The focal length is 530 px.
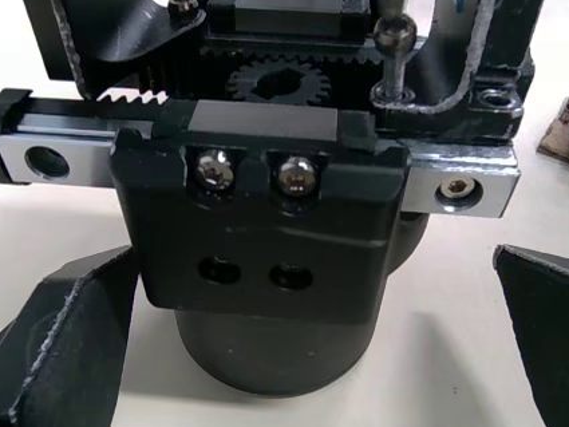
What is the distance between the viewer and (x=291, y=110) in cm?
7.2

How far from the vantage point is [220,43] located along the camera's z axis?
0.309 ft

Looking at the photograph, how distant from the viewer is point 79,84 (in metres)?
0.079

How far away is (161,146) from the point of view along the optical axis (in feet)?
0.219

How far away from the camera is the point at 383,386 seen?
0.116 m

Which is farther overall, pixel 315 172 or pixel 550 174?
pixel 550 174

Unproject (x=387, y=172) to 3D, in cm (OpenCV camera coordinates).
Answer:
(1.2, -0.5, 6.5)

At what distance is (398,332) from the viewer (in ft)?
0.412

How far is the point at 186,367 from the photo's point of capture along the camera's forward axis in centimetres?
11.7

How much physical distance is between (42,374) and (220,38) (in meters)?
0.063

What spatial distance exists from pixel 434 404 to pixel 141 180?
82 millimetres

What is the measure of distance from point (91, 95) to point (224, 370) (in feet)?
0.197

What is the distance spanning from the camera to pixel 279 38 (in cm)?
9.5

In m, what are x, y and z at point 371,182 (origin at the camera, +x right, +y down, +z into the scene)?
(0.010, -0.004, 0.065)

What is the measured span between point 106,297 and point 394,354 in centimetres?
6.9

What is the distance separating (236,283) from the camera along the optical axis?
0.075 metres

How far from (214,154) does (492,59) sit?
3.9cm

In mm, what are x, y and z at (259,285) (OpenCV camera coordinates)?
(-4, 10, 75)

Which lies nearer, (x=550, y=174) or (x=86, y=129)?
(x=86, y=129)

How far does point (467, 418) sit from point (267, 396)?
43 millimetres

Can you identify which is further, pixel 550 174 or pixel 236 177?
pixel 550 174

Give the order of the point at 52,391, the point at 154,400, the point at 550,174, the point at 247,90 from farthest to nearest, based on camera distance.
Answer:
the point at 550,174
the point at 154,400
the point at 247,90
the point at 52,391

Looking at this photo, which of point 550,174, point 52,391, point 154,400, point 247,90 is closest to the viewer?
point 52,391
